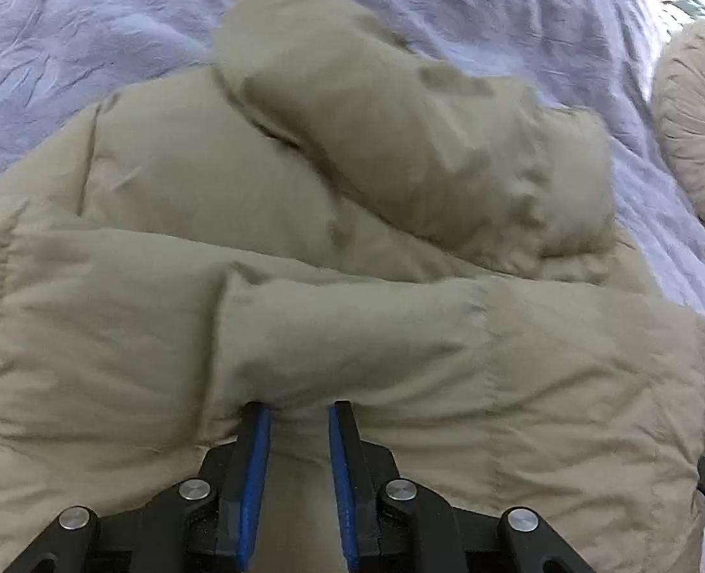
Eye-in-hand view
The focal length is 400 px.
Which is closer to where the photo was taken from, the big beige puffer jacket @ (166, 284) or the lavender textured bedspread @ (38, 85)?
big beige puffer jacket

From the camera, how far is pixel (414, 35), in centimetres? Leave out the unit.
29.8

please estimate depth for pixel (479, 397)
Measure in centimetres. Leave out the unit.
12.9

